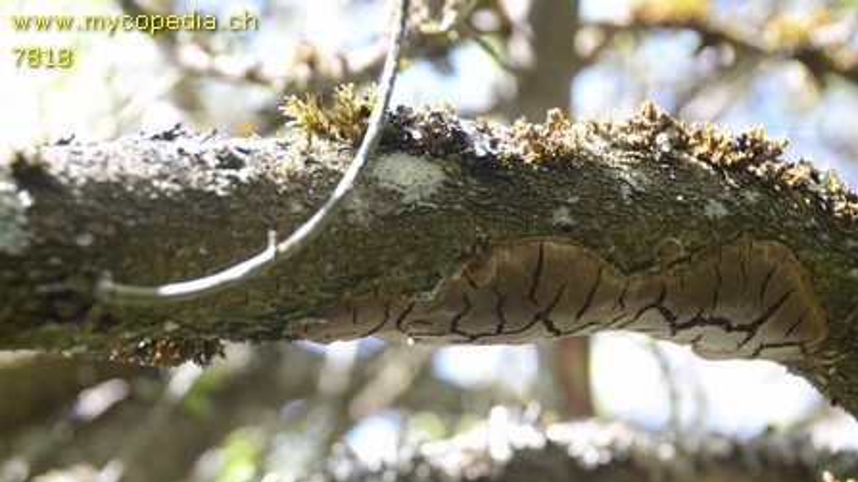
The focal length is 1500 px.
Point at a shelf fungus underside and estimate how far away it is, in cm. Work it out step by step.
Position in the image: (599, 300)
Edges: (319, 308), (814, 300)
Apparent span = √((814 - 319)² + (308 - 300)²) = 495 px
Physical span ≈ 18.2 cm
Depth = focal length × physical span / apparent span = 1500 × 18.2 / 495 = 55.2 cm
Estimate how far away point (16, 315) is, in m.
0.46
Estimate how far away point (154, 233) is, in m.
0.47
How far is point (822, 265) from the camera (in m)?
0.57
